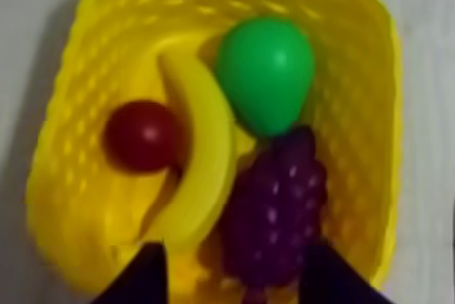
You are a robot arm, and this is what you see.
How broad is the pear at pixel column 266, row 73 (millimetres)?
69mm
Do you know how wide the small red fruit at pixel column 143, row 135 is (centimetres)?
5.0cm
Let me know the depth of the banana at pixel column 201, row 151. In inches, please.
12.4in
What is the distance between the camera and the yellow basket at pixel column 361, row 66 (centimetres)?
31.3cm
